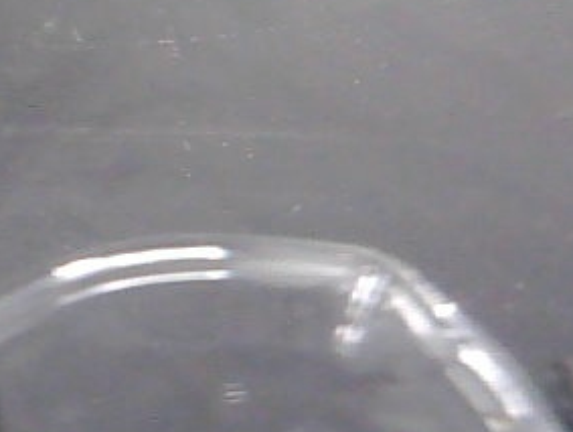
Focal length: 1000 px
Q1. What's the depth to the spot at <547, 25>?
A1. About 9.7 inches

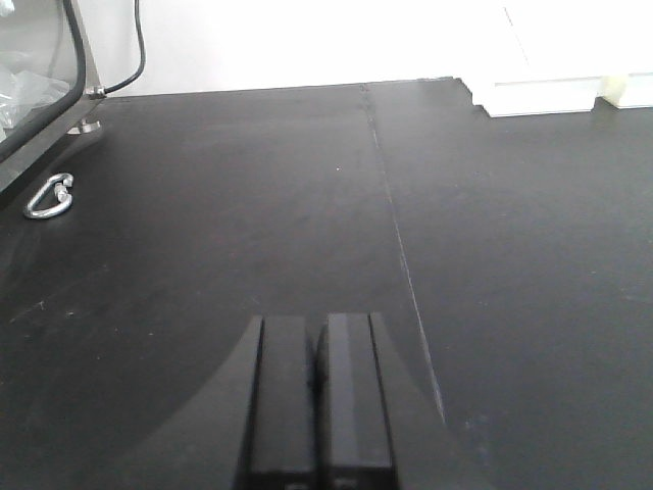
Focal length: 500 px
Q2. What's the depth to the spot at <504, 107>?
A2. About 25.5 inches

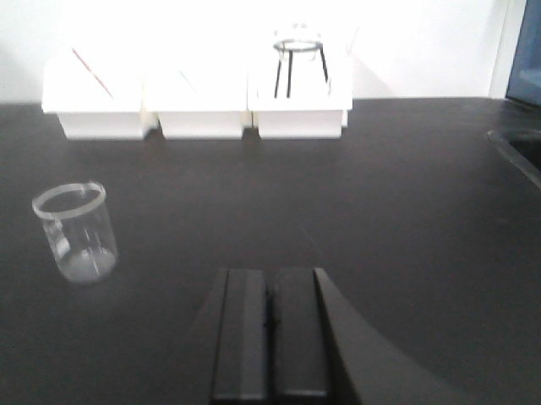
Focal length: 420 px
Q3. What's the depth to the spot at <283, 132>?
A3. About 28.0 inches

